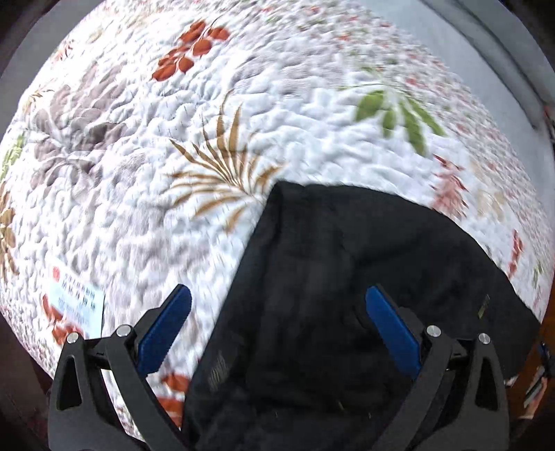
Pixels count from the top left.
Going straight from the surface at (219, 131) to the surface at (340, 302) covers 0.162 metres.
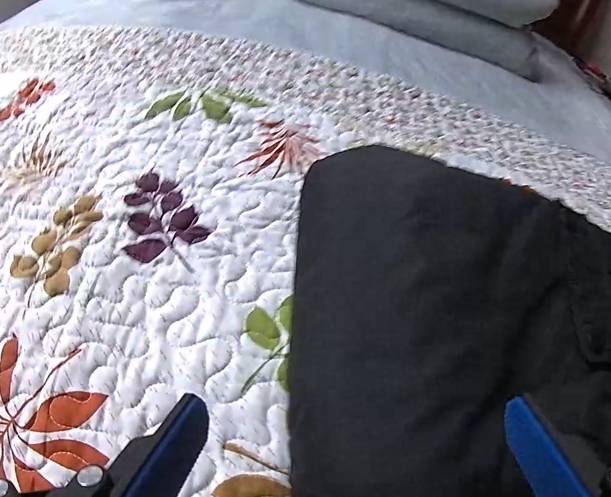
Going straight from the surface at (536, 383) to the surface at (229, 184) covers 0.265 metres.
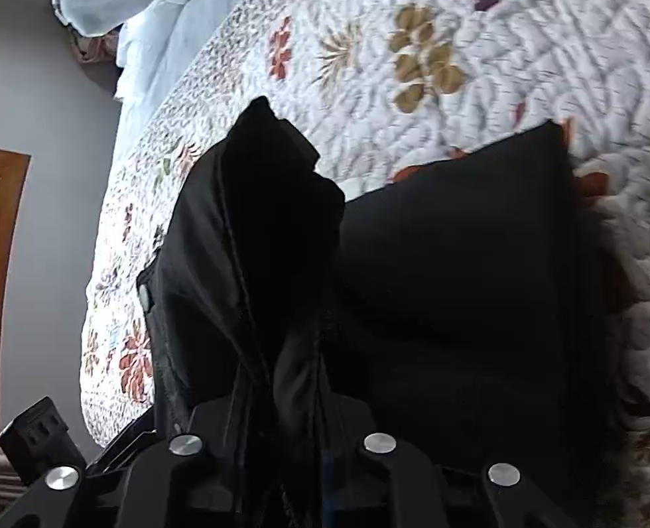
Going straight from the surface at (54, 261) to the surface at (180, 456) covers 1.834 metres.
